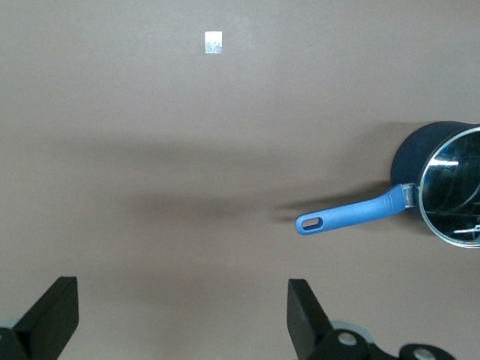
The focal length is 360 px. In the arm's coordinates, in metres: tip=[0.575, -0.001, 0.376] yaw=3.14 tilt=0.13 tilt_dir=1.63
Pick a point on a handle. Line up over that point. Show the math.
Handle: pixel (396, 199)
Spot straight below the gripper: (197, 136)
Gap right in the picture ≈ 0.269 m
Gap up in the picture ≈ -0.079 m
Picture right, in the arm's axes = (cos(yaw), sin(yaw)) = (cos(3.14), sin(3.14)) = (-1.000, 0.002)
Picture up, in the arm's axes = (-sin(yaw), cos(yaw)) = (-0.002, -1.000)
Move = gap right * picture right + gap up * picture up = 0.269 * (-1.000, 0.002) + (-0.079) * (-0.002, -1.000) = (-0.269, 0.080) m
Target = tip + move = (0.575, -0.001) + (-0.269, 0.080) = (0.306, 0.079) m
Distance to move = sqrt((-0.269)^2 + 0.080^2) = 0.281 m
Already lined up (within 0.02 m)? 0.281 >= 0.02, so no
